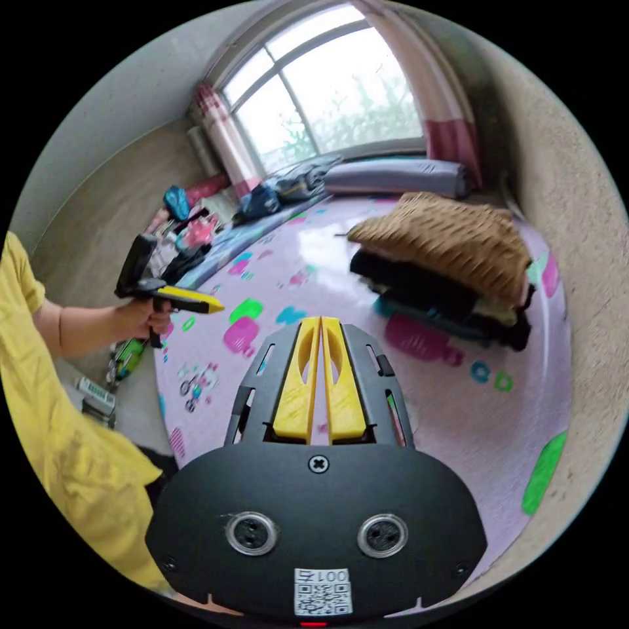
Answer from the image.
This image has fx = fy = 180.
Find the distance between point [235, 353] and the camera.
540mm.
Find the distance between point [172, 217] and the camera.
2074mm.
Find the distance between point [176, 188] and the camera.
1860mm.
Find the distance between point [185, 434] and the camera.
399mm.
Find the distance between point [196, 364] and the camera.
567mm.
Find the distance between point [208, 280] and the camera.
1049mm.
